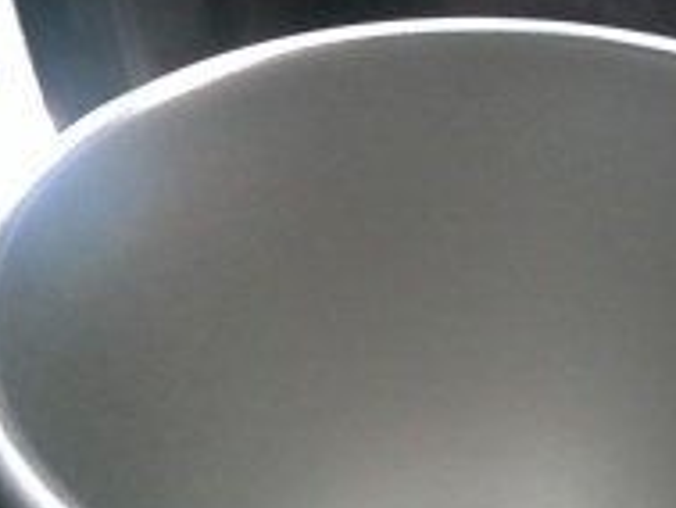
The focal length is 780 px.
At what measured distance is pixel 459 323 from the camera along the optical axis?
13.4 centimetres

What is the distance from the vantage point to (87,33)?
53.92 inches

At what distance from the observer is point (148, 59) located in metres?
1.452

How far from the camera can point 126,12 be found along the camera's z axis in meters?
1.382

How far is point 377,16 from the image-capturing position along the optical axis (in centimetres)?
131.6

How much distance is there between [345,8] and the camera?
1.343 metres

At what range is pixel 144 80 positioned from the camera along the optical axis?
1450 mm

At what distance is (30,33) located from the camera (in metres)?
1.377

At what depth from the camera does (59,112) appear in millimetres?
1454
